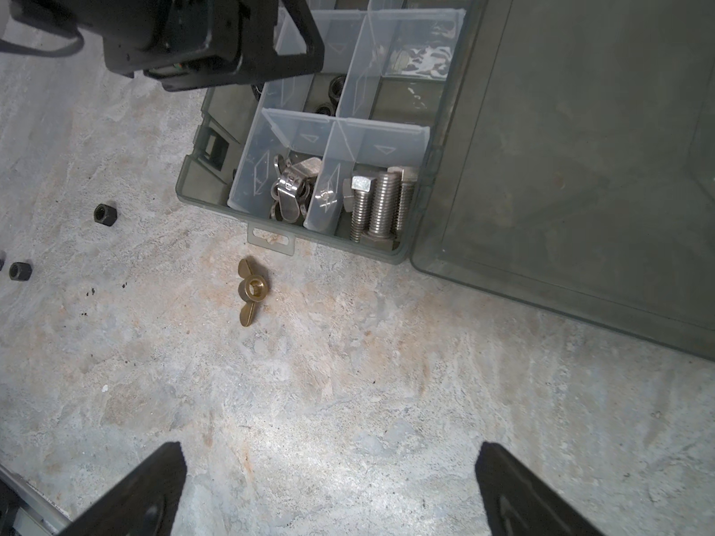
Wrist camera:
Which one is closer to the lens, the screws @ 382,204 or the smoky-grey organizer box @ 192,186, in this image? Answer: the screws
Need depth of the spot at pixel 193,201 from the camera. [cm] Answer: 24.5 centimeters
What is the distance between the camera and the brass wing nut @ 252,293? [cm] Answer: 26.1 centimeters
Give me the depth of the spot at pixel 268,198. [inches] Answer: 10.3 inches
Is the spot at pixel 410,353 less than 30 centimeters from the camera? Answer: yep
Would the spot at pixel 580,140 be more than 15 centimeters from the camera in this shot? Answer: yep
